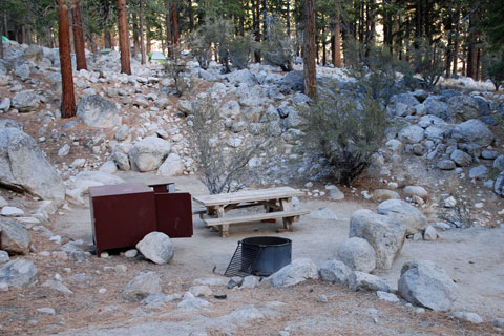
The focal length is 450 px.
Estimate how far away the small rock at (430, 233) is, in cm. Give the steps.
Endpoints: (430, 225), (430, 241)
Real size ≈ 24.9 cm
Size in the image = 241 - 225 = 16 px
Distance from the camera = focal length × real size / size in the image = 450 × 24.9 / 16 = 700.3 cm
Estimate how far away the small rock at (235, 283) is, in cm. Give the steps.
Endpoints: (227, 283), (242, 283)
Real size ≈ 15.7 cm
Size in the image = 242 - 227 = 15 px
Distance from the camera = focal length × real size / size in the image = 450 × 15.7 / 15 = 471.0 cm
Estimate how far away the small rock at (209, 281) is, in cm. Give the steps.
Endpoints: (193, 281), (228, 281)
Real size ≈ 35.8 cm
Size in the image = 228 - 193 = 35 px
Distance from the camera = focal length × real size / size in the image = 450 × 35.8 / 35 = 460.3 cm
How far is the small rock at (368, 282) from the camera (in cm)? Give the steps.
Endpoints: (347, 284), (388, 285)
Real size ≈ 37.6 cm
Size in the image = √((388 - 347)² + (285 - 284)²) = 41 px
Distance from the camera = focal length × real size / size in the image = 450 × 37.6 / 41 = 412.7 cm
